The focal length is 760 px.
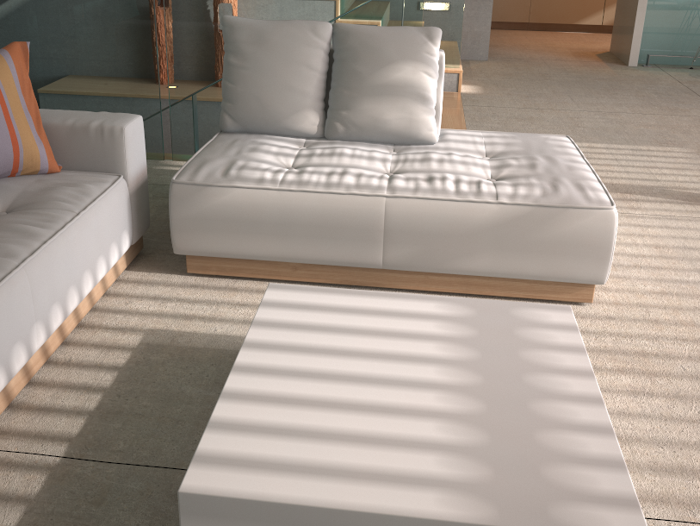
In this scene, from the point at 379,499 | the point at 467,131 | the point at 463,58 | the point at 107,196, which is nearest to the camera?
the point at 379,499

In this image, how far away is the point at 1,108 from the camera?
8.35 ft

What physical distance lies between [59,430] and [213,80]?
7.67 ft

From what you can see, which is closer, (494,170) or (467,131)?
(494,170)

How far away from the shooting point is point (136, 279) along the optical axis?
287 cm

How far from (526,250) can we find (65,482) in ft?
5.34

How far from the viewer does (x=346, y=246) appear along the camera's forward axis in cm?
274

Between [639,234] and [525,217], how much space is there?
1035 mm

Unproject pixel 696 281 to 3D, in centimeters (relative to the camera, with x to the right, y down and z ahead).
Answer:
(134, 7, 300)

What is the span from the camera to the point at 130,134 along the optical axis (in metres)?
2.76

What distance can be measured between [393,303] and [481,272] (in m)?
0.60

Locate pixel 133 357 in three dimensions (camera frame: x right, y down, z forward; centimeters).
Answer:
(-68, 29, 240)

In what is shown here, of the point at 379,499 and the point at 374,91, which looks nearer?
the point at 379,499

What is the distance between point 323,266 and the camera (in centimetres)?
283

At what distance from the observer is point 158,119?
13.3 ft

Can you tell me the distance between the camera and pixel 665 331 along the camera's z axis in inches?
104

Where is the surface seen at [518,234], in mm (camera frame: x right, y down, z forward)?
(583, -102, 2650)

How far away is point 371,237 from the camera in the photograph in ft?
8.90

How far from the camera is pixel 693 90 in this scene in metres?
6.10

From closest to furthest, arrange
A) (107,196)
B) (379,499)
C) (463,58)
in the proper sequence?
1. (379,499)
2. (107,196)
3. (463,58)

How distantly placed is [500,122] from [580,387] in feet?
11.3

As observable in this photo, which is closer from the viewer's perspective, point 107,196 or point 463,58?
point 107,196

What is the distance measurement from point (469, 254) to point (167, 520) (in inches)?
54.3
